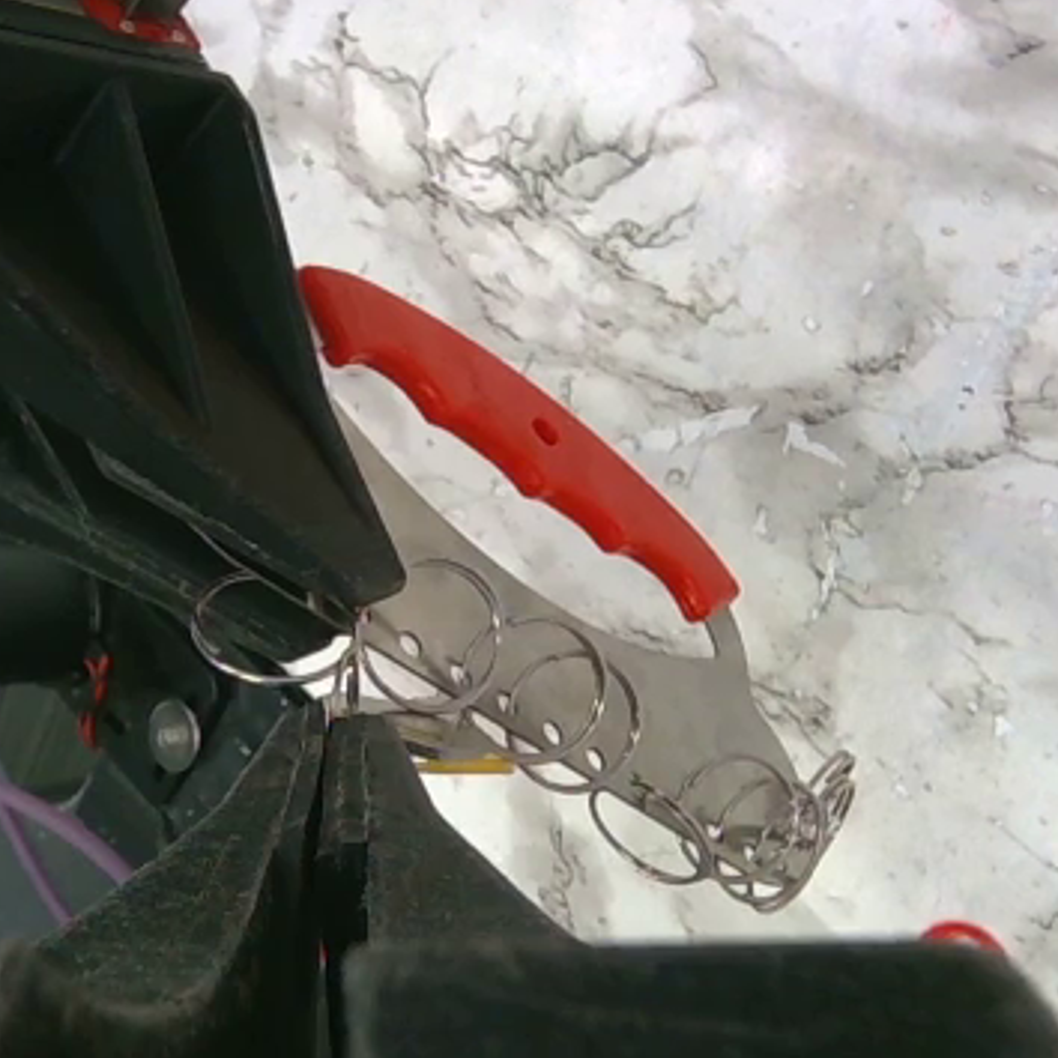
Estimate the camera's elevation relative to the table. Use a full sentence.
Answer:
The lens's height over the table is 33.2 cm.
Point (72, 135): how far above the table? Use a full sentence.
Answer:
Relative to the table, the height of point (72, 135) is 23.4 cm.
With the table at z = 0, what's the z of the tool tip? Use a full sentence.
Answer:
The tool tip's height over the table is 22.0 cm.
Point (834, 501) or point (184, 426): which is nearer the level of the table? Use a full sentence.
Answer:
The one that's lower is point (834, 501).
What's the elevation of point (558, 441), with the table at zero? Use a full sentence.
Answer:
Relative to the table, the height of point (558, 441) is 12.9 cm.
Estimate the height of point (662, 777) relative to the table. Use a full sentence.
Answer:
Point (662, 777) is 14.9 cm above the table.
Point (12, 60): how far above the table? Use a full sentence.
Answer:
Measured up from the table, point (12, 60) is at 24.9 cm.
